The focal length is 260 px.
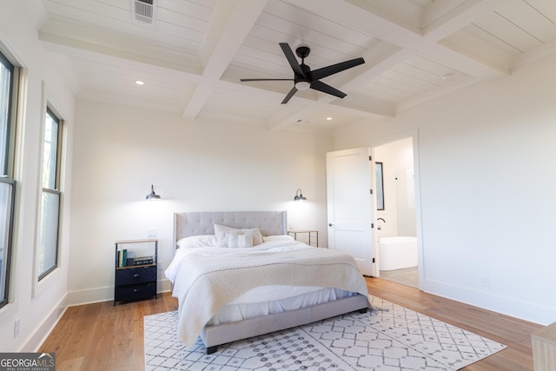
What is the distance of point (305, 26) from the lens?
245cm

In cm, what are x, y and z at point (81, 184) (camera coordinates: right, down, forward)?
(-280, -1, 373)

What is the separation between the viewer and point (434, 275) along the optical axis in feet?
12.8

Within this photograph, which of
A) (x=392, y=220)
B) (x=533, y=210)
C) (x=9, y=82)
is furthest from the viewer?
(x=392, y=220)

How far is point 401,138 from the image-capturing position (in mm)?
4473

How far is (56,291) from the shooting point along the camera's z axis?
3072 millimetres

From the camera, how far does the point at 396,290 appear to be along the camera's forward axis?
4.08 meters

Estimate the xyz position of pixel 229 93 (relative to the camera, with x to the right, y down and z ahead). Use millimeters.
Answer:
(-710, -1356, 3869)

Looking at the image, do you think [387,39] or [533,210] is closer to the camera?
[387,39]

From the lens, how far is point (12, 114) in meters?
2.05

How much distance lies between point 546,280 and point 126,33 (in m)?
5.07

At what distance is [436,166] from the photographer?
394 cm

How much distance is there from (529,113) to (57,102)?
5374mm

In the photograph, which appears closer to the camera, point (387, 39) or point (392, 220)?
point (387, 39)

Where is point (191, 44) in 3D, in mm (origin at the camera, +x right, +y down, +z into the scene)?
(-899, -1464, 2734)

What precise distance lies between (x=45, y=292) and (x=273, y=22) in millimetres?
3521

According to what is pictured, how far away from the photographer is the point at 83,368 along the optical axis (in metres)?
2.12

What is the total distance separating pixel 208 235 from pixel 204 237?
0.22m

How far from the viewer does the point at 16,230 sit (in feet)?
6.68

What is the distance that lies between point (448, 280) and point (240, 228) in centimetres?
327

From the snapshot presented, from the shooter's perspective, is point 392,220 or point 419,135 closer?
point 419,135

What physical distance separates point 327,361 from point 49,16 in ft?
12.7

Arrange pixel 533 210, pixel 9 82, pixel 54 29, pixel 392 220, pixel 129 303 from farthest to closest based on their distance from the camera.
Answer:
1. pixel 392 220
2. pixel 129 303
3. pixel 533 210
4. pixel 54 29
5. pixel 9 82
